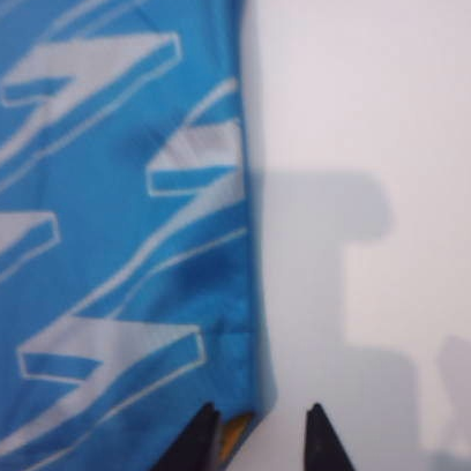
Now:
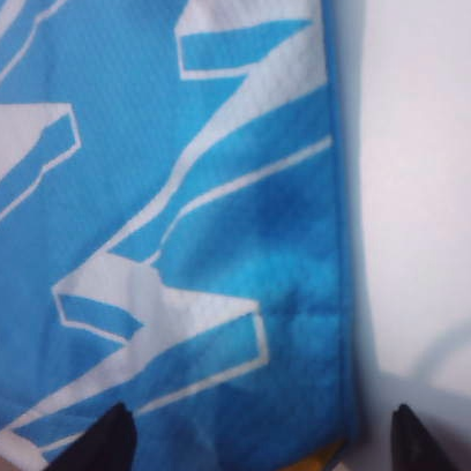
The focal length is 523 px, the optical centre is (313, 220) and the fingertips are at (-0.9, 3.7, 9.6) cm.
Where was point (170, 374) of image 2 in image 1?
[133, 382]
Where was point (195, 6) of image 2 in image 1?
[164, 155]
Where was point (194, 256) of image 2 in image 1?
[155, 302]
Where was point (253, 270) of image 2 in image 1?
[195, 307]
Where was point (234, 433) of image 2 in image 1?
[179, 416]
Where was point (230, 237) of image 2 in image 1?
[180, 288]
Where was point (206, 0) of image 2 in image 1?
[171, 152]
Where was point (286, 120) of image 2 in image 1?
[222, 218]
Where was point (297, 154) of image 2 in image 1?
[227, 236]
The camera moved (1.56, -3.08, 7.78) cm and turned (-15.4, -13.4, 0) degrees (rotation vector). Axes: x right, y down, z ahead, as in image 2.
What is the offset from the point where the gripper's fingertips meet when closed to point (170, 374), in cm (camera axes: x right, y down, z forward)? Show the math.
Match in image 1: (133, 382)
Lens distortion: small
With the camera's turn undone = (133, 382) rotated by (15.4, 13.4, 0) degrees = (267, 232)
Parallax in y = 232 − 374 = -142 px
Pixels from centre = 232 − 220 = 12 px
Depth = (focal length × move down − pixels from centre × move ahead) ÷ parallax = (523 × (-3.08) − 12 × 7.78) ÷ (-142) = (-1610.84 − 93.36) ÷ (-142) = -1704.2 ÷ (-142) = 12.0 cm
Right of the camera = (x − centre x) × depth ÷ focal length = (170 − 313) × 12.0 ÷ 523 = -3.3 cm
Down from the camera = (y − centre y) × depth ÷ focal length = (374 − 220) × 12.0 ÷ 523 = 3.5 cm
From the fingertips = (right, down, depth) − fingertips = (-3.3, 3.5, 12.0) − (-0.9, 3.7, 9.6) = (-2.4, -0.2, 2.4) cm
Between the fingers? no
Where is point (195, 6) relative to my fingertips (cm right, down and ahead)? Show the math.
Match in image 1: (164, 155)
Lens distortion: small
With the camera's turn undone = (164, 155) rotated by (15.4, 13.4, 0) degrees = (285, 9)
Parallax in x = 285 − 195 = 90 px
Pixels from centre = 285 − 313 = -28 px
Depth = (focal length × move right − pixels from centre × move ahead) ÷ parallax = (523 × 1.56 − (-28) × 7.78) ÷ 90 = (815.88 − (-217.84)) ÷ 90 = 1033.72 ÷ 90 = 11.5 cm
Right of the camera = (x − centre x) × depth ÷ focal length = (195 − 313) × 11.5 ÷ 523 = -2.6 cm
Down from the camera = (y − centre y) × depth ÷ focal length = (6 − 220) × 11.5 ÷ 523 = -4.7 cm
From the fingertips = (right, down, depth) − fingertips = (-2.6, -4.7, 11.5) − (-0.9, 3.7, 9.6) = (-1.7, -8.4, 1.9) cm
Between the fingers? no
